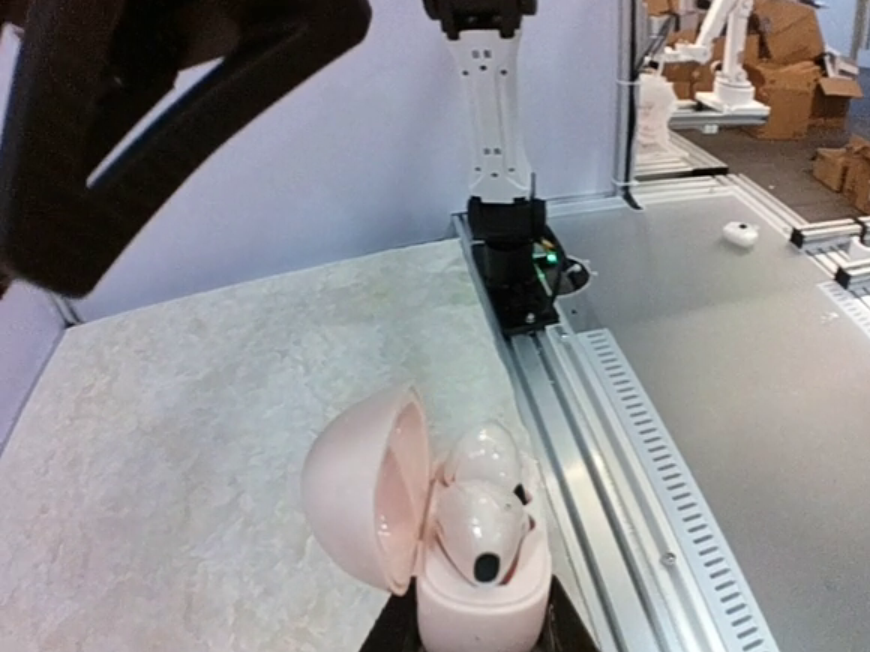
1. Considering the location of the small white earbud located at (x=482, y=520), what displacement along the camera's left/right, up/down and forward/back would the pink charging case located at (x=368, y=469) need to reach it? Measure in centimeters. Positive means right and down and forward. Format: JSON
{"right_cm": 1.6, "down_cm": 0.8, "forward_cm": 0.1}
2. Hey, can you tell me if the small white earbud is wider than 3 centimeters? Format: JSON
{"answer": false}
